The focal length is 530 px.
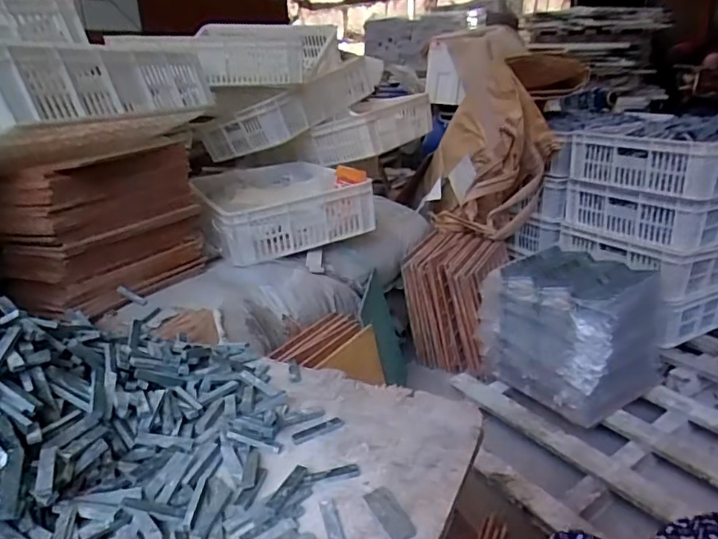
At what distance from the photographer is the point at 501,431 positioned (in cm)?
118.4

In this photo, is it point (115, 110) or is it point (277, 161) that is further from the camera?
point (277, 161)

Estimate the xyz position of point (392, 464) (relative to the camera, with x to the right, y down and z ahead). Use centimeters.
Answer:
(3.5, 20.8, 56.6)

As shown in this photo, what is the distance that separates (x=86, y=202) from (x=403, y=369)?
0.940 metres

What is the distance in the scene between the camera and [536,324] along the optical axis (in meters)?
1.182

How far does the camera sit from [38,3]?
0.948 m

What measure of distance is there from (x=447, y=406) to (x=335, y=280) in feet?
2.348

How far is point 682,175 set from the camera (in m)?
1.260

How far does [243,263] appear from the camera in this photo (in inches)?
49.55

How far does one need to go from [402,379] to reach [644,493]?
67.5 cm

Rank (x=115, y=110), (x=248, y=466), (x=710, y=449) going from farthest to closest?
(x=710, y=449), (x=115, y=110), (x=248, y=466)

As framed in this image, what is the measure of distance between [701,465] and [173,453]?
103.1 cm

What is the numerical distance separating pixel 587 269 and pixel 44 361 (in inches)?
44.41

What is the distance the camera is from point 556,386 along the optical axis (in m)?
1.188

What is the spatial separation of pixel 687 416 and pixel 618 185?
2.000 ft

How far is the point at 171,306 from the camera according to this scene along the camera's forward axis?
104.7 centimetres

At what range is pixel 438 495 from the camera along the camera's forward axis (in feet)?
1.728

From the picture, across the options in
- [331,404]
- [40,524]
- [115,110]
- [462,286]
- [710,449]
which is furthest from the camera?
[462,286]

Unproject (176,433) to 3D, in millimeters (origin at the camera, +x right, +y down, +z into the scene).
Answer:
(-207, 187, 607)

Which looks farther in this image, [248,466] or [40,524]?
[248,466]

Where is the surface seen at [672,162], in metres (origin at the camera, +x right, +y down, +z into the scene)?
(0.751, -0.256, 1.276)

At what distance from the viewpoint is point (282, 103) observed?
1676 mm

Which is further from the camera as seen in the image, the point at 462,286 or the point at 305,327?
the point at 462,286
